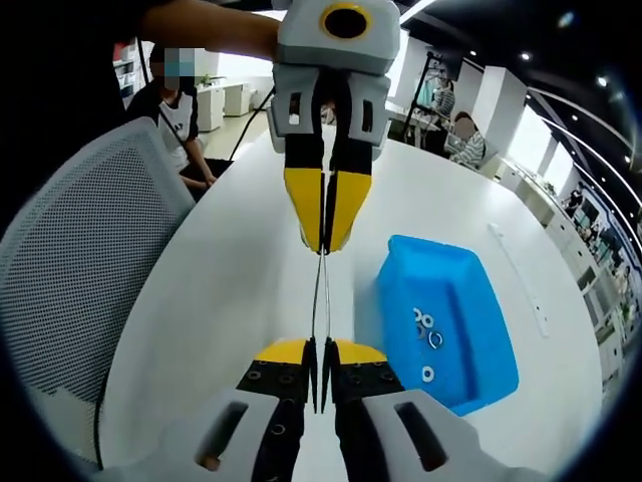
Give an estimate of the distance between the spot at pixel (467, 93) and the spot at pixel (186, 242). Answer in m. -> 4.72
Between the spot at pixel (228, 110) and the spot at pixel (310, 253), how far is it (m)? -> 4.21
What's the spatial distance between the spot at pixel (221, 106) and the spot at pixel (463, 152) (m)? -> 3.46
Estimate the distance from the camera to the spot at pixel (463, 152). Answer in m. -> 1.68
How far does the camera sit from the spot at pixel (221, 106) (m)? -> 2.59
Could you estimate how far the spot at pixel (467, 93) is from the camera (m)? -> 2.52
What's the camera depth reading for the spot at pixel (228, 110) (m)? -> 3.12
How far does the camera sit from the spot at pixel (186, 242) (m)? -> 0.21
